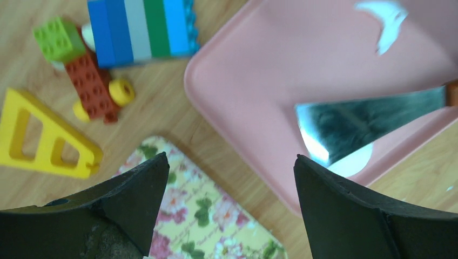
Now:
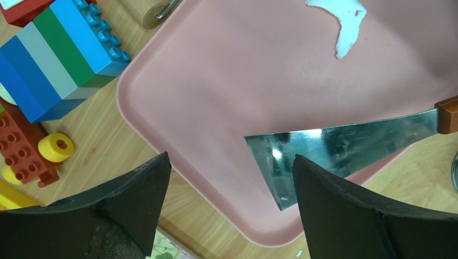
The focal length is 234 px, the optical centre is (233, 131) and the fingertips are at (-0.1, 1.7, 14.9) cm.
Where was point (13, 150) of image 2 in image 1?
[88, 87]
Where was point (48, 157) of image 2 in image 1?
[116, 97]
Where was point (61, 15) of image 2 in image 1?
out of view
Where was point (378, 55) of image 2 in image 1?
[414, 52]
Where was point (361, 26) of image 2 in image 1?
[400, 28]
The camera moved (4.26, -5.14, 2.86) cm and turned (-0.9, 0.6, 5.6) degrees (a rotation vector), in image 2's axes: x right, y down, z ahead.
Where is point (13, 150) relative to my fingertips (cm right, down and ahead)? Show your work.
In image 1: (88, 87)
Lens distortion: small
Without the rotation = (88, 87) rotated by (0.9, -0.6, -5.6) degrees = (80, 98)
Disparity in x = 80 - 13 = 67 px
Pixels from centre = 80 - 233 = -153 px
Depth = (focal length * move right - pixels from centre * move ahead) / disparity = (234 * 4.26 - (-153) * 2.86) / 67 = (996.84 - (-437.58)) / 67 = 1434.42 / 67 = 21.4 cm
Right of the camera ≈ -20.4 cm
Down from the camera ≈ 1.7 cm
Offset = (right, down, depth) - fingertips = (-20.4, 1.7, 21.4) - (-0.1, 1.7, 14.9) = (-20.3, 0.0, 6.5) cm
Between the fingers? no
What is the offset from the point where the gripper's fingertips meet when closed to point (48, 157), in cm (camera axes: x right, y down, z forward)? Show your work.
In image 1: (116, 97)
Lens distortion: small
Without the rotation = (116, 97) rotated by (0.9, -0.6, -5.6) degrees = (110, 105)
Disparity in x = 110 - 48 = 62 px
Pixels from centre = 110 - 233 = -123 px
Depth = (focal length * move right - pixels from centre * move ahead) / disparity = (234 * 4.26 - (-123) * 2.86) / 62 = (996.84 - (-351.78)) / 62 = 1348.62 / 62 = 21.8 cm
Right of the camera ≈ -17.5 cm
Down from the camera ≈ 2.4 cm
Offset = (right, down, depth) - fingertips = (-17.5, 2.4, 21.8) - (-0.1, 1.7, 14.9) = (-17.4, 0.7, 6.9) cm
Between the fingers? no
